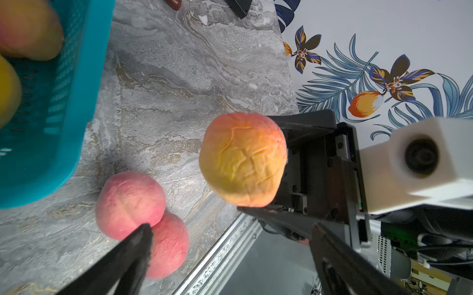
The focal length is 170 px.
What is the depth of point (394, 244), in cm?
20.9
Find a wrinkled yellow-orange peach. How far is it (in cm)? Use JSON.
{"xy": [244, 155], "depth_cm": 11.0}
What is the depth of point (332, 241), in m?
0.08
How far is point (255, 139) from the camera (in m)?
0.11
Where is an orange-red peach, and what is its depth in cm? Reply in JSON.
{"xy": [132, 198], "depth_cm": 18.7}
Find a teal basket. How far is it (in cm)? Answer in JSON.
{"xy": [42, 137], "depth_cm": 16.9}
